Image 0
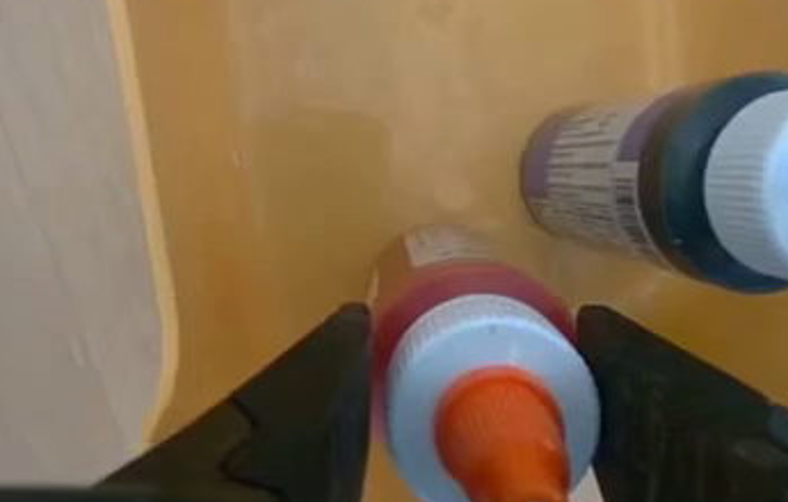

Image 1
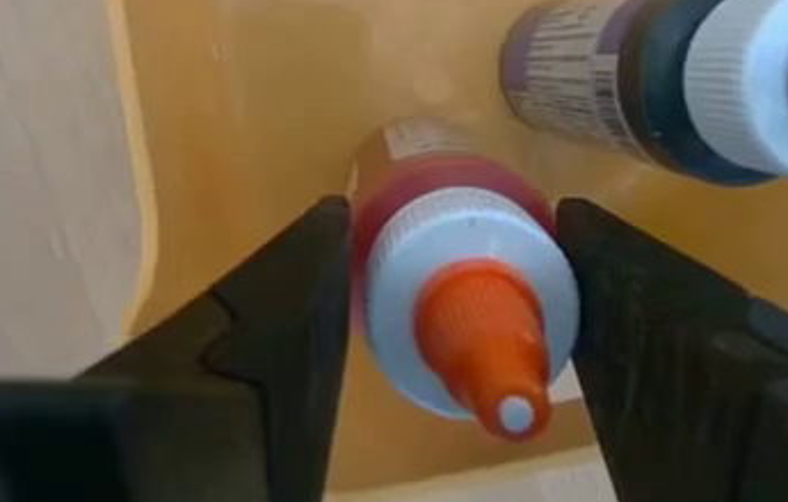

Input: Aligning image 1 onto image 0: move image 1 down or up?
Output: Down.
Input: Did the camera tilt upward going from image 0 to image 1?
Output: No.
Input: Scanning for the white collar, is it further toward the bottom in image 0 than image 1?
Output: Yes.
